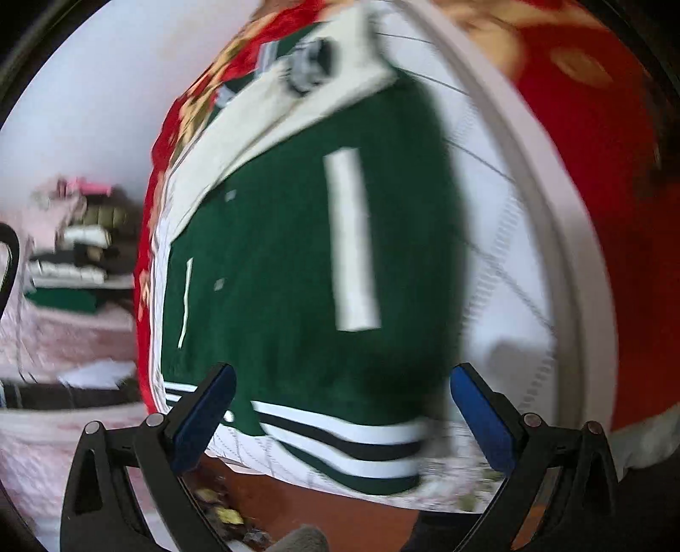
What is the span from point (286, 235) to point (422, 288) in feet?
0.42

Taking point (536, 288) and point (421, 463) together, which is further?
point (421, 463)

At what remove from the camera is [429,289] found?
13.8cm

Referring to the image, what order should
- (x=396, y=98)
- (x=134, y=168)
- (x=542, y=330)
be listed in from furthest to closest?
(x=134, y=168)
(x=396, y=98)
(x=542, y=330)

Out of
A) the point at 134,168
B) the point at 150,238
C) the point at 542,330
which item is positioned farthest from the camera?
the point at 134,168

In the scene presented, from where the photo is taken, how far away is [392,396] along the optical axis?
5.51 inches

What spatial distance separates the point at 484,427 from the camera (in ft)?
0.24

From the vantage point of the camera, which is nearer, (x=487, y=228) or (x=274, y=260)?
(x=487, y=228)

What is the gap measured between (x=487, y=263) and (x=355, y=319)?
89 mm

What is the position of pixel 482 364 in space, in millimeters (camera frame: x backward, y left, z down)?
(-127, -80, 44)

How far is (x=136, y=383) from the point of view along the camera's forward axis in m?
1.29

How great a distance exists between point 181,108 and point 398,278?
122.8 centimetres

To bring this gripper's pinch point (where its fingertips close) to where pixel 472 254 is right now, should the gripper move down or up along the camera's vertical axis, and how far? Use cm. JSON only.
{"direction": "up", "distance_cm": 5.3}

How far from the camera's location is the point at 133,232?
1522 mm

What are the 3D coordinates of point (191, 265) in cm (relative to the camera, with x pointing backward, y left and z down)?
(-36.3, 23.6, -3.4)

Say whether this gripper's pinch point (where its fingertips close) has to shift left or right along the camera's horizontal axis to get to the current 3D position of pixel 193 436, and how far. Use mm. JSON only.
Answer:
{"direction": "left", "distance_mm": 48}

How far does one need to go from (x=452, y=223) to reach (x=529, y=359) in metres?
0.09

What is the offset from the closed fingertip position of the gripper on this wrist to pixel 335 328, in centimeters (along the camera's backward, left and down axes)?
(-4.1, 0.3, -0.7)

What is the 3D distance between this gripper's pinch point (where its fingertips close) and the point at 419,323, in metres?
0.05

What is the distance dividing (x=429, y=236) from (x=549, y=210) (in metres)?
0.08

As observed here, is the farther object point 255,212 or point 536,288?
point 255,212

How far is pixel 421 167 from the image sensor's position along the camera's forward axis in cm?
15.7

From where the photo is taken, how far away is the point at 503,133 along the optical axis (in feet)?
0.42

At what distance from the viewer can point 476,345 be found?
0.426 feet

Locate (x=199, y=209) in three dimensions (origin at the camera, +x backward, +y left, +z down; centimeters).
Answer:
(-38.2, 24.1, -13.3)

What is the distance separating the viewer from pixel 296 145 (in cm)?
23.7

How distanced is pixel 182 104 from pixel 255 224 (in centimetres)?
109.5
